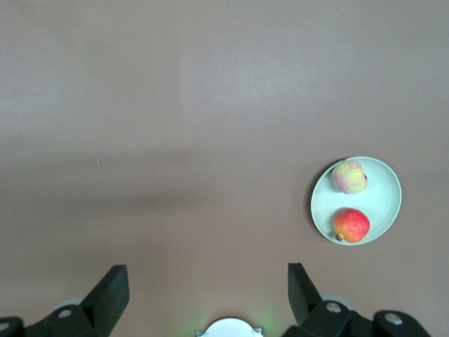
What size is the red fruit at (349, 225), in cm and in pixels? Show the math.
True span ≈ 7.6 cm
Opposite edges: (334, 225), (369, 225)
Apparent span = 369 − 334 = 35 px
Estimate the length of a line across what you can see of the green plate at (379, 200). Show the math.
True span ≈ 22.2 cm
Opposite edges: (311, 201), (400, 201)
Apparent span = 400 − 311 = 89 px
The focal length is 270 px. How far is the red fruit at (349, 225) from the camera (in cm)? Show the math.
Depth = focal length × true span / apparent span = 270 × 7.6 / 35 = 58.6 cm
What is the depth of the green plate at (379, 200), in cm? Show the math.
Depth = focal length × true span / apparent span = 270 × 22.2 / 89 = 67.3 cm
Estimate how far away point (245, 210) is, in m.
0.675
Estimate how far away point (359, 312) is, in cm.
75.1
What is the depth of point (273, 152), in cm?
64.6
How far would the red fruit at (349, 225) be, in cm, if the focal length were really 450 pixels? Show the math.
Depth = focal length × true span / apparent span = 450 × 7.6 / 35 = 97.7 cm
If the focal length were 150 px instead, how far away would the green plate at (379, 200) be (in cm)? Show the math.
Depth = focal length × true span / apparent span = 150 × 22.2 / 89 = 37.4 cm
